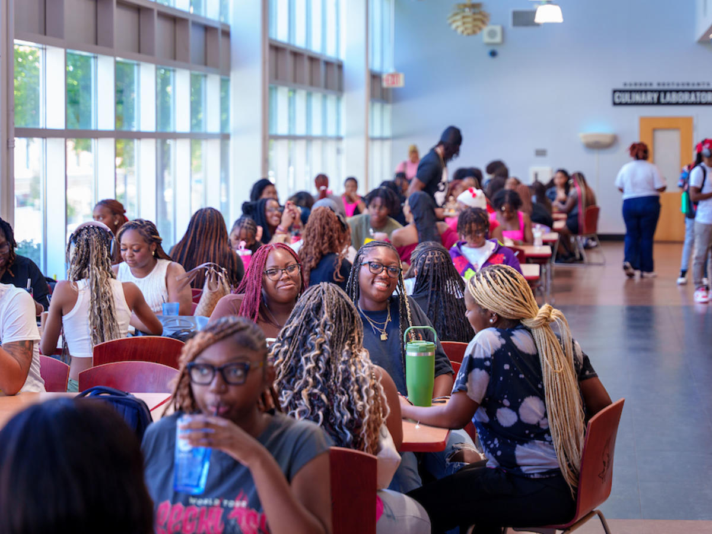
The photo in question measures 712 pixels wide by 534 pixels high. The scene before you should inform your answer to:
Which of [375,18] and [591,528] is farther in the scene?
[375,18]

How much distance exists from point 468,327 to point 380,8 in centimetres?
1410

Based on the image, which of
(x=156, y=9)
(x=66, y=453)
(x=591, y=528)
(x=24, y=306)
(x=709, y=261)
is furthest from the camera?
(x=709, y=261)

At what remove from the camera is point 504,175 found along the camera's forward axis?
42.1 feet

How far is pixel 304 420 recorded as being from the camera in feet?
7.05

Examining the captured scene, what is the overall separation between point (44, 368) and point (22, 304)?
496 millimetres

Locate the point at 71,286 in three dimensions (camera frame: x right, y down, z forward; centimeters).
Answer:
(-127, 9, 422)

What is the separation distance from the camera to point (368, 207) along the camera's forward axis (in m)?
7.76

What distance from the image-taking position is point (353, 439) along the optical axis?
2436 mm

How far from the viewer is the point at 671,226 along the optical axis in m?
17.0

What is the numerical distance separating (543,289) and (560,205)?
4.37m

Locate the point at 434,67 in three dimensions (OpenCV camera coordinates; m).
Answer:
(1.54, -3.95, 18.34)

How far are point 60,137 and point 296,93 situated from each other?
6.54m

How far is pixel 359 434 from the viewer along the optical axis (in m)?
2.44

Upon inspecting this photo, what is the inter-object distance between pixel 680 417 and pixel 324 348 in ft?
12.0

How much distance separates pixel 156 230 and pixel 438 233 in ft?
10.6

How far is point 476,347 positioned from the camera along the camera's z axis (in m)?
2.89

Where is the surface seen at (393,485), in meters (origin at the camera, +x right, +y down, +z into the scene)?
(0.12, 0.72, 3.06)

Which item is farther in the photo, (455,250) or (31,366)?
(455,250)

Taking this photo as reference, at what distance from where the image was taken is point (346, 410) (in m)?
2.43

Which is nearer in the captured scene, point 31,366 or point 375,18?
point 31,366

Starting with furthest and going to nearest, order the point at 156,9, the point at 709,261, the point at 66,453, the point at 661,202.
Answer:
the point at 661,202 > the point at 709,261 > the point at 156,9 > the point at 66,453

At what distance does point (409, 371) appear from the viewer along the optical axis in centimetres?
308
